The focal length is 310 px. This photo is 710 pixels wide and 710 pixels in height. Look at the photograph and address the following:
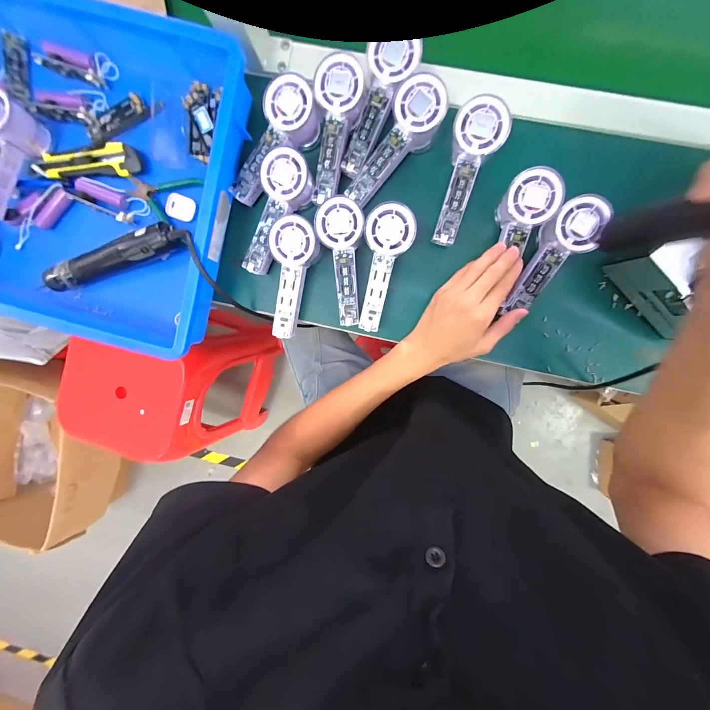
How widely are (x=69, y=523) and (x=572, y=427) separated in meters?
1.839

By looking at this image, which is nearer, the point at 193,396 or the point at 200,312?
the point at 200,312

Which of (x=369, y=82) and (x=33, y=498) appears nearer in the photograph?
(x=369, y=82)

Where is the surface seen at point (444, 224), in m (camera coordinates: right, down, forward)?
(0.107, -0.157, 0.376)

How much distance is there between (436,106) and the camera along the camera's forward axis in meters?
0.340

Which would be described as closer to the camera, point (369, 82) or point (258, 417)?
point (369, 82)

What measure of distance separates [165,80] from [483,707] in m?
0.640

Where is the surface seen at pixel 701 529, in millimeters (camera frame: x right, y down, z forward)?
(294, 148, 266)

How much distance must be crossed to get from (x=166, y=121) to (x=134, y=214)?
0.129 metres

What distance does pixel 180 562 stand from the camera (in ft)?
0.706

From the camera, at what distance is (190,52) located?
0.380 metres

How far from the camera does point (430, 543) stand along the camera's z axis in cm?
20.0

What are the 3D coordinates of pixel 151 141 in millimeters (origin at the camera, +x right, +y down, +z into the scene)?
(-272, -286, 418)

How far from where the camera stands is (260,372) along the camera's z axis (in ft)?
3.573

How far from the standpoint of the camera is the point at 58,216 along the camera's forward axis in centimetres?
44.7

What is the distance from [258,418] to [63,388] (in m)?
0.577

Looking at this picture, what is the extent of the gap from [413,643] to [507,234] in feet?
1.256

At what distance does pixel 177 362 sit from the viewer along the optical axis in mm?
725

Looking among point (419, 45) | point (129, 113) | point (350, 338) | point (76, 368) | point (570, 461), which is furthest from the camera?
point (570, 461)

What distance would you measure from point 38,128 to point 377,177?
1.541ft

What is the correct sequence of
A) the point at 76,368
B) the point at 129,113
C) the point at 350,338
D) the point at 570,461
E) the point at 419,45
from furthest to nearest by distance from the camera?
the point at 570,461 > the point at 76,368 > the point at 350,338 > the point at 129,113 > the point at 419,45

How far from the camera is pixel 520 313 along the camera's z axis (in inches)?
14.24

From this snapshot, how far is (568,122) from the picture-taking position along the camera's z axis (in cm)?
34.2
